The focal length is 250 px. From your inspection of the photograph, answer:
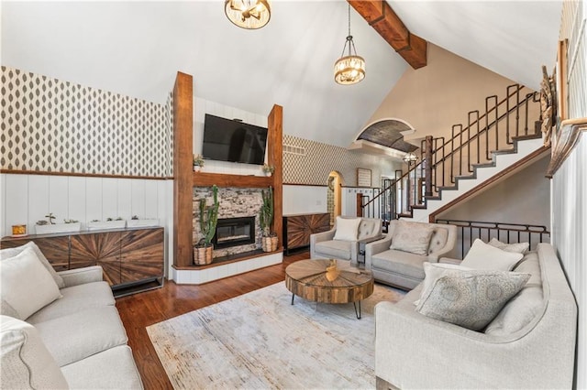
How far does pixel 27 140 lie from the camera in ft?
9.87

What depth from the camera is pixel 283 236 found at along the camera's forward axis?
212 inches

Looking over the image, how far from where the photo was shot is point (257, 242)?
503 centimetres

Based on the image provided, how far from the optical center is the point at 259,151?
16.2 ft

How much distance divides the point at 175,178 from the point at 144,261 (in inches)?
49.7

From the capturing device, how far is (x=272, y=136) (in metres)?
5.09

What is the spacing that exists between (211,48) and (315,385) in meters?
4.33

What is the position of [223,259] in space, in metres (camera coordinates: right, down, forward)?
(-1.20, 1.10, 4.21)

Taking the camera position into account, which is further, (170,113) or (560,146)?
(170,113)

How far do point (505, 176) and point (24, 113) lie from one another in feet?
22.1

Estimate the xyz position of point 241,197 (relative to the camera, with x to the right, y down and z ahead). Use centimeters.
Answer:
(-100, 4, 479)

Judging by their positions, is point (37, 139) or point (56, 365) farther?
point (37, 139)

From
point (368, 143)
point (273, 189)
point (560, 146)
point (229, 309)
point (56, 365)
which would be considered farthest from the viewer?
point (368, 143)

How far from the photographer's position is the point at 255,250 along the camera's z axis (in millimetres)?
4910

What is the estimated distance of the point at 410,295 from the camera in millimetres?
2125

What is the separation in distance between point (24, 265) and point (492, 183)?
18.7ft

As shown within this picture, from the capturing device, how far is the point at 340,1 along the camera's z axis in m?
4.15

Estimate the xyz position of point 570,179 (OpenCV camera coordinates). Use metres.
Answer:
(1.56, -0.09, 1.39)

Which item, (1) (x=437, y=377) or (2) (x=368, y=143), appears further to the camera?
(2) (x=368, y=143)

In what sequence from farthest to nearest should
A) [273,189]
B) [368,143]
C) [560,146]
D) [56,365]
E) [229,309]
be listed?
[368,143] > [273,189] > [229,309] > [560,146] > [56,365]

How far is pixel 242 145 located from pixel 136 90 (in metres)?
1.81

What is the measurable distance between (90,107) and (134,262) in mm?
2238

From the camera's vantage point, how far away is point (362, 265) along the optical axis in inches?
170
